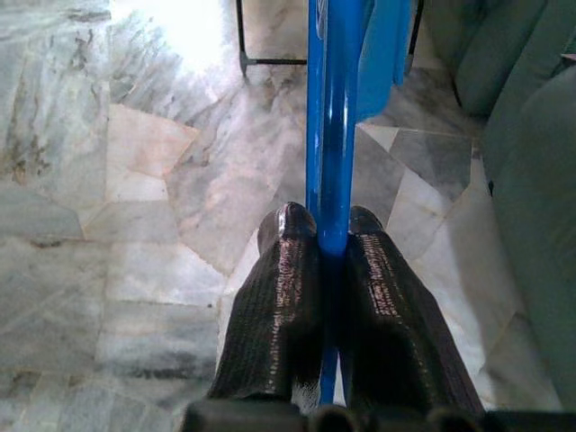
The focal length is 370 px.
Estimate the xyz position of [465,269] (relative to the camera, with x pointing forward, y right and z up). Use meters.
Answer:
(0.836, 0.407, -0.124)

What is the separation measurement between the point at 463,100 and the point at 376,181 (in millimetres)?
361

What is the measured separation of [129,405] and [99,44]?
1.145 metres

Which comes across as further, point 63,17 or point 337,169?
point 63,17

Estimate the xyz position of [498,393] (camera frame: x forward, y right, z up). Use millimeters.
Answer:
(716, 412, -348)

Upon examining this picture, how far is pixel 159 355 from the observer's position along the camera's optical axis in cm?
75.1

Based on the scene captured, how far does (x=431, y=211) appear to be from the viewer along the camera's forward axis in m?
0.906

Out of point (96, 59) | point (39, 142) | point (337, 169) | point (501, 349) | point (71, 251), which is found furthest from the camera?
point (96, 59)

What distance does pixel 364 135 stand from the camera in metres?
1.030

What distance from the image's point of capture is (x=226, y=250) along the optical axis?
858 millimetres

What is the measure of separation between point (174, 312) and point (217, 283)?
108 millimetres

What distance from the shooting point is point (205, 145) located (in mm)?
1018

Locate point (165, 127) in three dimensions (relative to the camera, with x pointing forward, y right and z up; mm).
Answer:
(1052, -351, 253)

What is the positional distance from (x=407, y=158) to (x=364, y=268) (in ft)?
3.228

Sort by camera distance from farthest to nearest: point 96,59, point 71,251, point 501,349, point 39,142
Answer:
point 96,59 > point 39,142 > point 71,251 > point 501,349

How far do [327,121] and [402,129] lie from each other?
1.053 metres

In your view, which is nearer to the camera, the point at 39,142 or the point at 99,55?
the point at 39,142

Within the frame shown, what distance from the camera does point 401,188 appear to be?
939mm

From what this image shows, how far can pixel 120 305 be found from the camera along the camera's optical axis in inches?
31.63

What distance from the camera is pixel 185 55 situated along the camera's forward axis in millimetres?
1217

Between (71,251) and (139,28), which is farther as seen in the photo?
(139,28)

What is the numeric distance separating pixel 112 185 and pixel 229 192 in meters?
0.308

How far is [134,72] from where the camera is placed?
3.856 ft
